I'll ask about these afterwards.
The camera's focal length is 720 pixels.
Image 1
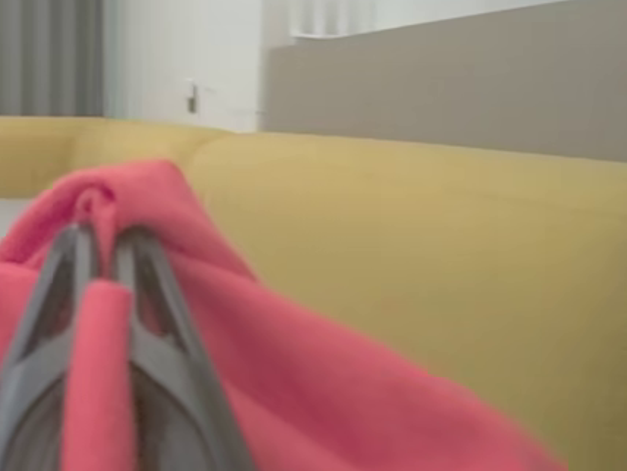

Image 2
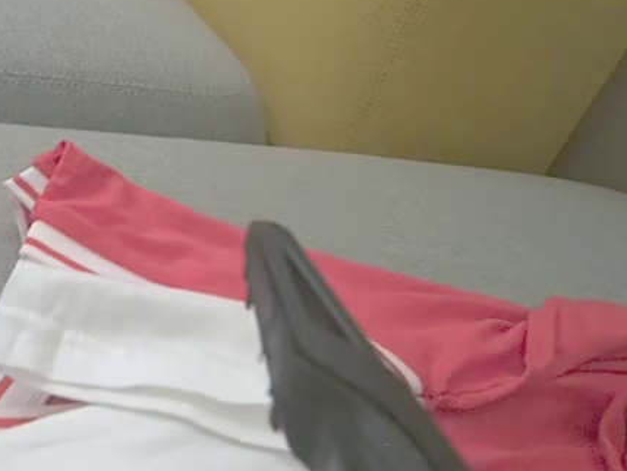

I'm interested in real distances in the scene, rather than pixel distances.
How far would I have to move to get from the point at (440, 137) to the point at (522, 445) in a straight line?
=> The distance is about 0.474 meters.
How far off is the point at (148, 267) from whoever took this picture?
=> Estimated at 0.288 meters.
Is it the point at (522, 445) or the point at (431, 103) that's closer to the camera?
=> The point at (522, 445) is closest.
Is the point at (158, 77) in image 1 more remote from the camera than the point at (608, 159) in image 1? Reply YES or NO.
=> YES
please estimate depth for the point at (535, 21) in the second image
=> The point at (535, 21) in the second image sits about 0.707 meters away.
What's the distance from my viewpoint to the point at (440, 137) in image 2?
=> Roughly 0.746 meters.
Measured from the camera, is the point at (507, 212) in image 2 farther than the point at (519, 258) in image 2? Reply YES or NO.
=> YES
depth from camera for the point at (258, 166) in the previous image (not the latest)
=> 1.293 meters from the camera.
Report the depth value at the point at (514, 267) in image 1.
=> About 0.747 meters from the camera.
